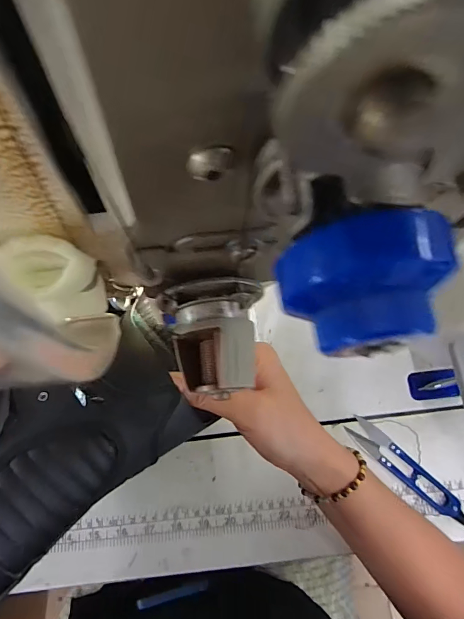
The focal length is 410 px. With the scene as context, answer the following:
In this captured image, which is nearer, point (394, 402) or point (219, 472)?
point (219, 472)

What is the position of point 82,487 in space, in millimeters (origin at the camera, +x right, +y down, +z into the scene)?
(-77, 92, 197)

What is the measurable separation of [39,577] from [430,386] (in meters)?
0.42

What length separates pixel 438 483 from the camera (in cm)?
39.2

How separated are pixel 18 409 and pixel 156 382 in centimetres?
7.6

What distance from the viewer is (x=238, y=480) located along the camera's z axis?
0.39 m

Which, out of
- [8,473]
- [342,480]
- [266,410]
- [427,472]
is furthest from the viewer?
[427,472]

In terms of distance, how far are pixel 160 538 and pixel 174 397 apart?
0.22m

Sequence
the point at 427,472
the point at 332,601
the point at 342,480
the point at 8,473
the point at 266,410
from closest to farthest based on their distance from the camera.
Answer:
the point at 8,473 → the point at 266,410 → the point at 342,480 → the point at 427,472 → the point at 332,601

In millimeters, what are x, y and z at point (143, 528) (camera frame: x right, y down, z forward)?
(-84, 208, 362)

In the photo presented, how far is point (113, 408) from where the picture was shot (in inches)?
8.26

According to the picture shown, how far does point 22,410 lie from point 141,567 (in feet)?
0.77

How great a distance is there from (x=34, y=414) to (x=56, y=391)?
0.02 meters

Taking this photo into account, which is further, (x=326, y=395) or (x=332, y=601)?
(x=332, y=601)

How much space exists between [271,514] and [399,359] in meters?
0.21

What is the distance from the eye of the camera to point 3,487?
0.18 meters

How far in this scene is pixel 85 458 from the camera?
200 mm

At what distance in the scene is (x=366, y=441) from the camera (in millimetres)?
408

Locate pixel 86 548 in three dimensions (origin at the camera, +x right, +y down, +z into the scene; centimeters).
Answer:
(-13.6, 22.4, 35.2)

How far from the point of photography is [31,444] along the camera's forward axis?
0.20 m

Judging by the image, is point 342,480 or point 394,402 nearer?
point 342,480

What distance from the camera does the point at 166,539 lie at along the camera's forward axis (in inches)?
14.16

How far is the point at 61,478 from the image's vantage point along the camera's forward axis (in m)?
0.19
